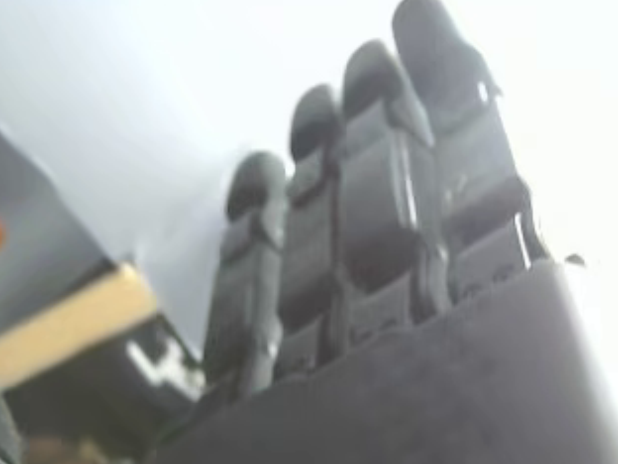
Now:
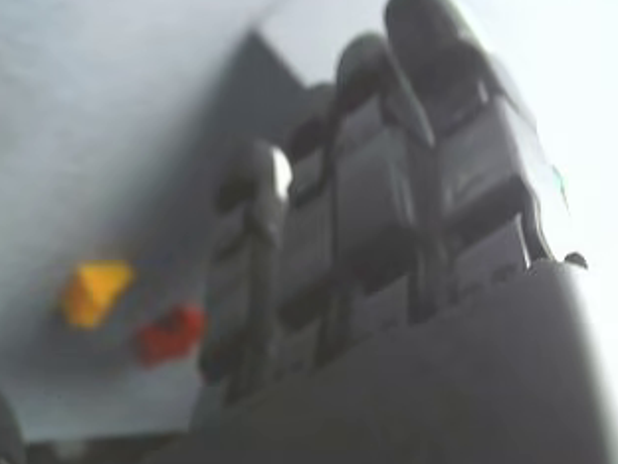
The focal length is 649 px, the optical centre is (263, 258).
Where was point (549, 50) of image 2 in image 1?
[155, 2]
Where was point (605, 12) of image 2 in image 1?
out of view
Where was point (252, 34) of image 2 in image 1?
out of view
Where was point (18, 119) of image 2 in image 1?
out of view
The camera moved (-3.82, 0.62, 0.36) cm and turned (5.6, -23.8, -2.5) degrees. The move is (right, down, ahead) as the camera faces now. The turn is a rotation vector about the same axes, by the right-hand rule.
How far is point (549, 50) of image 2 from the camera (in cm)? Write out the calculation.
Match in image 1: (155, 2)
Lens distortion: small
Without the rotation = (155, 2) rotated by (-5.6, 23.8, 2.5) degrees = (438, 71)
Disparity in x = 438 − 549 = -111 px
Pixels from centre = 438 − 263 = 175 px
Depth = (focal length × move right − pixels from centre × move ahead) ÷ disparity = (649 × (-3.82) − 175 × 0.36) ÷ (-111) = (-2479.18 − 63) ÷ (-111) = -2542.18 ÷ (-111) = 22.9 cm
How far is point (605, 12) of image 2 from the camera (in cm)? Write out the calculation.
Match in image 1: out of view, so can't triangulate
Depth ≈ 23.0 cm
